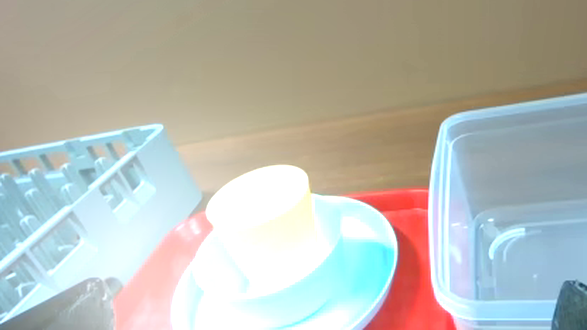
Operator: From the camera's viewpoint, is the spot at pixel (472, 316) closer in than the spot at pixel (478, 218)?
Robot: Yes
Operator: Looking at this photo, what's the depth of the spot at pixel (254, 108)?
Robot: Around 68.5 centimeters
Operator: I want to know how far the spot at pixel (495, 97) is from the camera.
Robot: Around 56.2 centimeters
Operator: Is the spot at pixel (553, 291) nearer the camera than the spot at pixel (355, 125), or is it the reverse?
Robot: The spot at pixel (553, 291)
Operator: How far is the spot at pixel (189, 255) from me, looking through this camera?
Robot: Around 46.9 centimeters
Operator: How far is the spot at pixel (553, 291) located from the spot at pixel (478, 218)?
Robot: Around 8.3 centimeters
